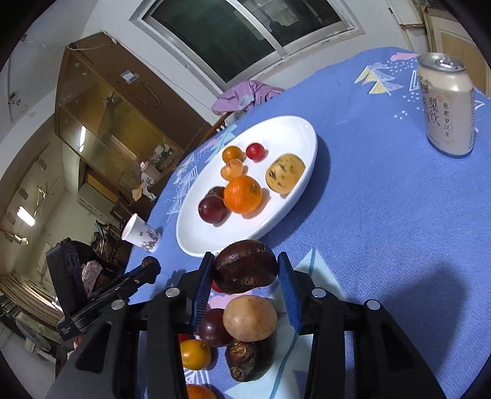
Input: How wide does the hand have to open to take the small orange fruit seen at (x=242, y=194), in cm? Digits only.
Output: 4.3
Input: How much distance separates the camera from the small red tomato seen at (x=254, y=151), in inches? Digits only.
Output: 11.4
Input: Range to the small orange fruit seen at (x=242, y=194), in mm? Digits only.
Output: 212
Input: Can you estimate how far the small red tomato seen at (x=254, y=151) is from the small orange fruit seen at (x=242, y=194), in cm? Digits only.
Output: 11.0
